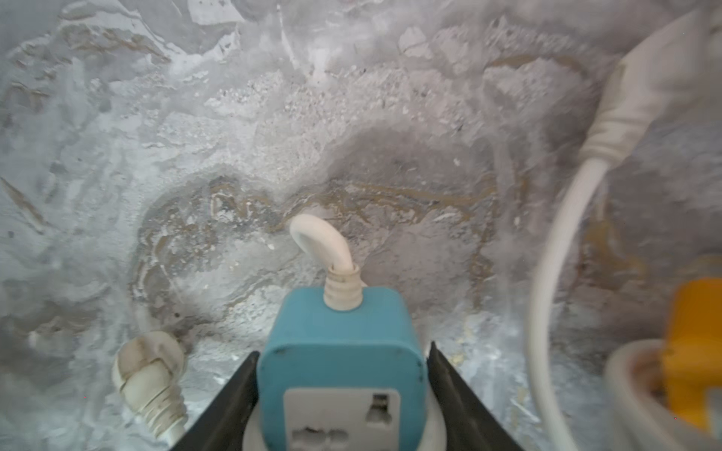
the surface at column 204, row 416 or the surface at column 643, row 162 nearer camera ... the surface at column 204, row 416
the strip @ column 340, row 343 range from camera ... 0.07m
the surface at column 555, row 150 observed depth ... 0.11m
